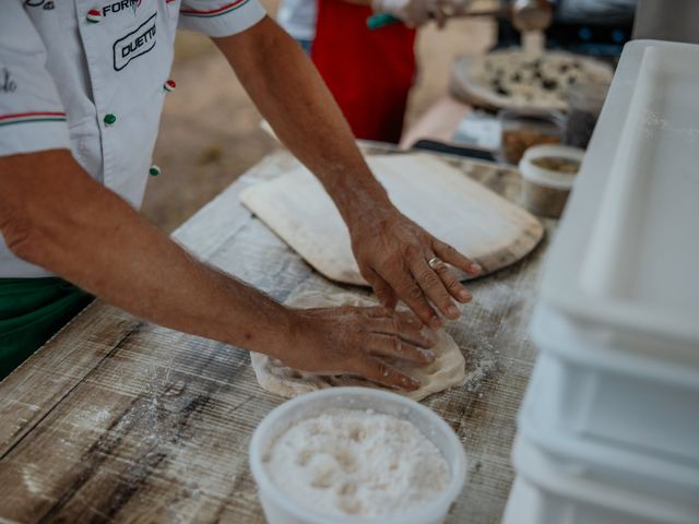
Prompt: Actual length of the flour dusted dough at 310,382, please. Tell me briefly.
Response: 0.24 m or so.

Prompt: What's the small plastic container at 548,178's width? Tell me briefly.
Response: Just about 0.10 m.

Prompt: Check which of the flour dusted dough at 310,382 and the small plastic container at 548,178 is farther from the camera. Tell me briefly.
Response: The small plastic container.

